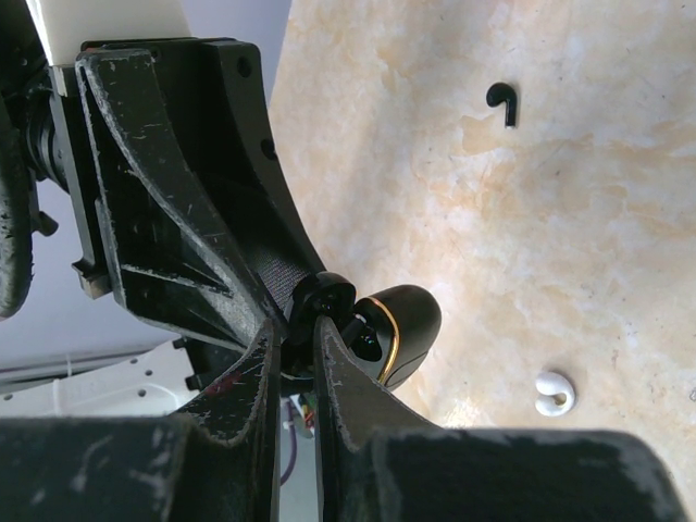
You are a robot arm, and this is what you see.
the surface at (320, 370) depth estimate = 10.4cm.
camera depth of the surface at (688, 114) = 24.6cm.
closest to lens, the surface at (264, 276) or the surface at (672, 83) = The surface at (264, 276).
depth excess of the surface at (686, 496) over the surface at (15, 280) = 12.5cm.
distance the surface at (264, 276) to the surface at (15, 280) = 8.2cm.
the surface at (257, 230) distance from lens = 18.4cm.
